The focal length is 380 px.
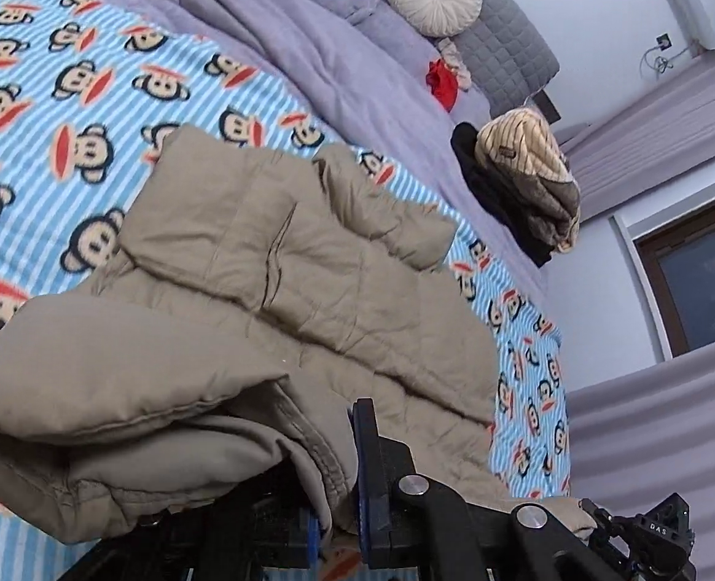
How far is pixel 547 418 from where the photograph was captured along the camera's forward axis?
0.741m

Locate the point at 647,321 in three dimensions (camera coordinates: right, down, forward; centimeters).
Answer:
(113.1, 10.0, 115.9)

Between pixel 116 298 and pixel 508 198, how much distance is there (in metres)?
0.927

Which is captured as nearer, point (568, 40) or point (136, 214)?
point (136, 214)

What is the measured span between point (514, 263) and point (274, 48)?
739mm

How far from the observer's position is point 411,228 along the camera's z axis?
519mm

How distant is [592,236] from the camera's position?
1.538 m

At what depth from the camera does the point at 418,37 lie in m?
1.199

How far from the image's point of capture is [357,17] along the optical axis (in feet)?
3.409

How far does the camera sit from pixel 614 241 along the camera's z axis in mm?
1431

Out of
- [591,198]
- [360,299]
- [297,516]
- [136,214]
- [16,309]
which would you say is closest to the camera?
[297,516]

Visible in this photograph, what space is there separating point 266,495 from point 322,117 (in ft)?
2.110

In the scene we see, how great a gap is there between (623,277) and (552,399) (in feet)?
3.008

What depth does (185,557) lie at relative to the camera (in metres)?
0.055

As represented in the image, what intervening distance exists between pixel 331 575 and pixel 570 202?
0.996m

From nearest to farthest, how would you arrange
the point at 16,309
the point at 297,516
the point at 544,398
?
the point at 297,516 → the point at 16,309 → the point at 544,398

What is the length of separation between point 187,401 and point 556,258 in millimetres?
1875

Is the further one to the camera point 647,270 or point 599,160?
point 599,160

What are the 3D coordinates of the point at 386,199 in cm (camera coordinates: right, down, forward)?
(3.9, -12.3, 50.5)

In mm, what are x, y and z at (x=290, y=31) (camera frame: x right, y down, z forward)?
(-130, -540, 646)

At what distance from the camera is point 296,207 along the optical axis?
15.45 inches

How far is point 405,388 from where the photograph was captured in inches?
16.79

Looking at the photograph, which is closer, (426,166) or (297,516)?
(297,516)
